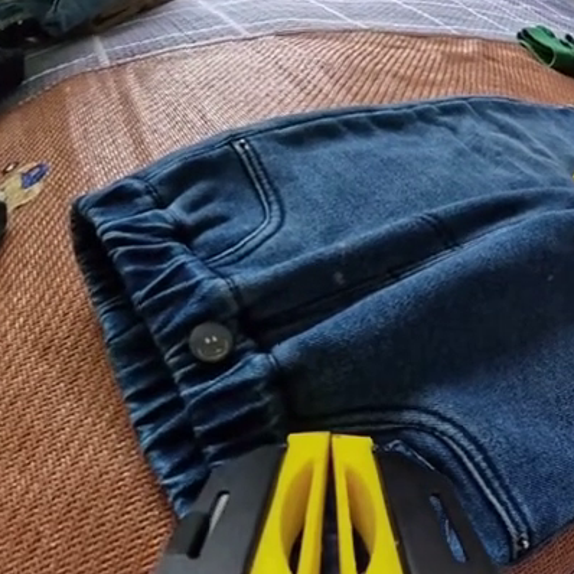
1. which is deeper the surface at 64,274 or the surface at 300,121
It's the surface at 300,121.
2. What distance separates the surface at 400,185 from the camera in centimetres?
It's about 39.8 cm away.
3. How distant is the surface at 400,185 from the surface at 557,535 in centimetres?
Roughly 33.8 cm.
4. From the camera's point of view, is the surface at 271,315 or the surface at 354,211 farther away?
It's the surface at 354,211.
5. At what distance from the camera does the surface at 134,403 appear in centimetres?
I'd estimate 23.3 cm.
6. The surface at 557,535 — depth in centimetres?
Depth: 20.0 cm.
